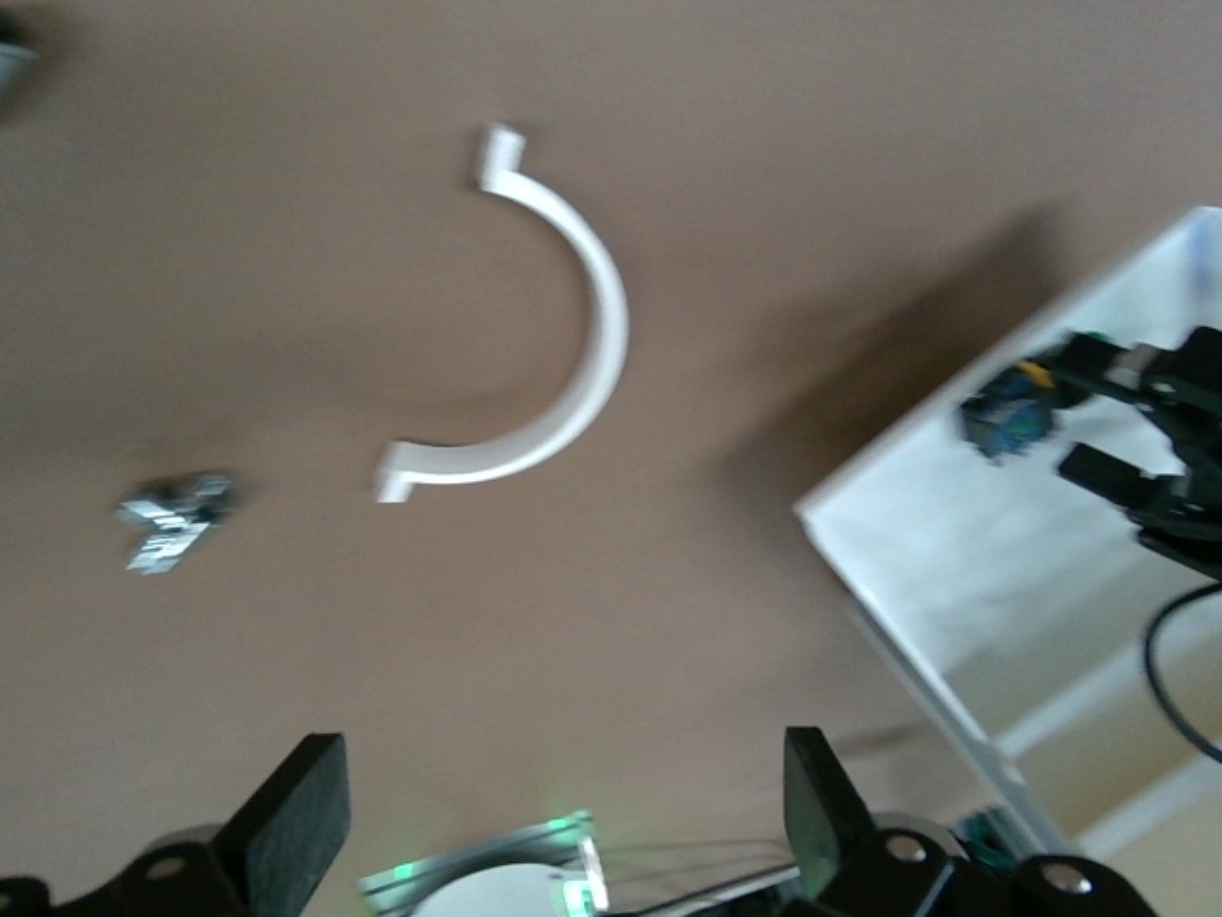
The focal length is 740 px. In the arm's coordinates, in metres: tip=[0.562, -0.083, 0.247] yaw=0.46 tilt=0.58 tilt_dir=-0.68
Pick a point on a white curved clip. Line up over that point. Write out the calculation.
White curved clip: pixel (409, 463)
Spot straight below the gripper: (456, 312)
Offset right in the picture: about -0.036 m
Offset up in the picture: about -0.075 m
Picture right, in the arm's axes = (cos(yaw), sin(yaw)) = (cos(0.46), sin(0.46)) = (0.896, 0.444)
Picture up, in the arm's axes = (-sin(yaw), cos(yaw)) = (-0.444, 0.896)
Move = offset right * picture right + offset up * picture up = -0.036 * (0.896, 0.444) + (-0.075) * (-0.444, 0.896) = (0.001, -0.083) m
Goal = tip + move = (0.562, -0.083) + (0.001, -0.083) = (0.563, -0.166) m
Distance to move = sqrt(0.001^2 + (-0.083)^2) = 0.083 m
Lined up already (within 0.02 m)? 0.083 >= 0.02, so no
